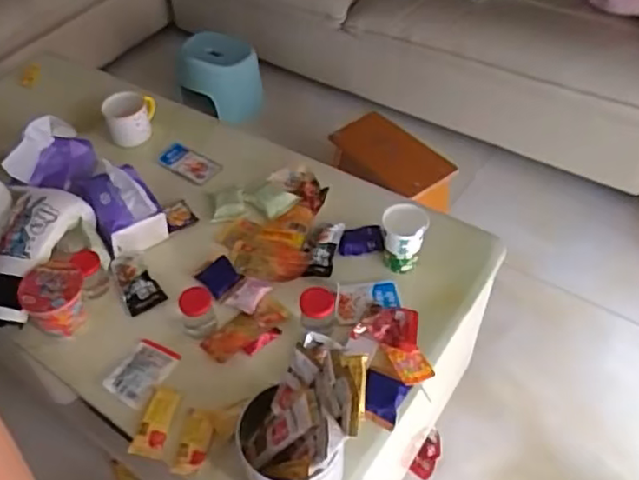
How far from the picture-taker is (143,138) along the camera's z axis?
1.233 metres

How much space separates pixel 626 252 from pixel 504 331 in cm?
37.4

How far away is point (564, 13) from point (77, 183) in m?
1.083

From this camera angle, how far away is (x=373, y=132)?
5.015 ft

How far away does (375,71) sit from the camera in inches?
70.62

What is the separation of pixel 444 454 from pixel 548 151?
77.5 cm

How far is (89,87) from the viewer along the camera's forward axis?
1.426m

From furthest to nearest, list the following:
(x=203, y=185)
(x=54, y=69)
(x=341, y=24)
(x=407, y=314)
(x=341, y=24) > (x=54, y=69) > (x=203, y=185) > (x=407, y=314)

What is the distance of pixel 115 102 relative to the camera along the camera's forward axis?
118.7 cm

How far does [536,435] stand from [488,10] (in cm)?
94.5

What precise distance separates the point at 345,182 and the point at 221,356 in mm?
413

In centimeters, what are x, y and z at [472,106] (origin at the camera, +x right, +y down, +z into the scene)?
(37.8, -33.7, 159.6)

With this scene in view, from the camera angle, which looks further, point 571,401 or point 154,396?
point 571,401

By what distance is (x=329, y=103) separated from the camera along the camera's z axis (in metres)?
1.981

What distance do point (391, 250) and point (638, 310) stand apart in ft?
2.614

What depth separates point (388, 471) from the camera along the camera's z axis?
1.176m

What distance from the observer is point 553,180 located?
63.10 inches

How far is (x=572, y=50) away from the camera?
1385mm

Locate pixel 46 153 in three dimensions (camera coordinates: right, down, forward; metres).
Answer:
(-0.515, -0.163, 1.116)

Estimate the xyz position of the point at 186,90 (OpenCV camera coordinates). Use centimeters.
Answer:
(-42.1, -46.8, 189.6)

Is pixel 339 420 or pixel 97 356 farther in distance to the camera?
pixel 97 356

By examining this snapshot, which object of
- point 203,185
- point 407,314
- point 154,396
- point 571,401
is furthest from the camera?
point 571,401
